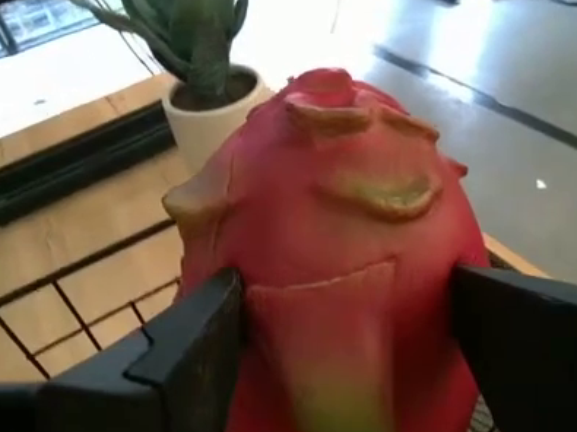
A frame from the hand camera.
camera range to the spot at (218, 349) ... 3.3in
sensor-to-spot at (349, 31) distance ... 114.8in
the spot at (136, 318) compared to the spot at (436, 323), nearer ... The spot at (436, 323)
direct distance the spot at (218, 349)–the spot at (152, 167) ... 17.4in
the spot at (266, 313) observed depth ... 3.8in
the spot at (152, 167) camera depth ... 19.7in
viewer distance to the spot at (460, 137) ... 77.8in
